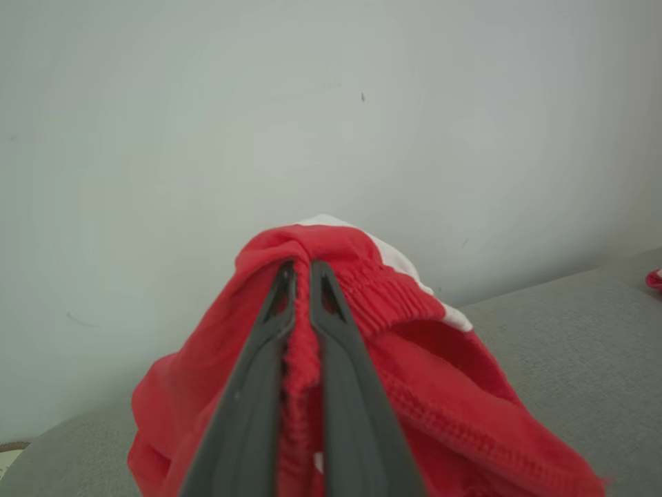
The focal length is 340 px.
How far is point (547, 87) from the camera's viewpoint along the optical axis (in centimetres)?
43.8

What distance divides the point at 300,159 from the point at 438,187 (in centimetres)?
19.8

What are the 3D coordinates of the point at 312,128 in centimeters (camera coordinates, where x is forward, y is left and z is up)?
(35.9, 2.1, 12.8)

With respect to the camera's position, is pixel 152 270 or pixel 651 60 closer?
pixel 152 270

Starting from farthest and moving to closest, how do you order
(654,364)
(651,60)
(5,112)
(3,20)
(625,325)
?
(651,60) → (625,325) → (654,364) → (5,112) → (3,20)

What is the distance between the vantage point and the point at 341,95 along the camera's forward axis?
0.352 m

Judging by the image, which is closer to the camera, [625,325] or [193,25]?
[193,25]

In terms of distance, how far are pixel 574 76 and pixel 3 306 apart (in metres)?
0.747

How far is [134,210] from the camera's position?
338 millimetres

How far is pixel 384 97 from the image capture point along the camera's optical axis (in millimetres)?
370

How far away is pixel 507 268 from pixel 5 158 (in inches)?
27.43

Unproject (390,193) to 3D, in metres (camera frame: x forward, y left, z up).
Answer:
(0.440, -0.074, 0.070)

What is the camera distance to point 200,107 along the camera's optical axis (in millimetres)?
310

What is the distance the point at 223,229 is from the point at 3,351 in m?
0.315

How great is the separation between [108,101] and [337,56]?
0.221 meters

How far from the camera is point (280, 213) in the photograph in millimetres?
401

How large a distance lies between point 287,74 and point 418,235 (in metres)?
0.283

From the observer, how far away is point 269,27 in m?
0.296

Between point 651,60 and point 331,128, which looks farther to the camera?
point 651,60

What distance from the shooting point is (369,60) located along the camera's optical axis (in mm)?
344

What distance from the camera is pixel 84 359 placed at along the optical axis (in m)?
0.412

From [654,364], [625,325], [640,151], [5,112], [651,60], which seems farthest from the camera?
[640,151]

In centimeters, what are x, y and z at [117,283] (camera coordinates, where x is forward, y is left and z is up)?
(37.5, 25.3, -4.2)
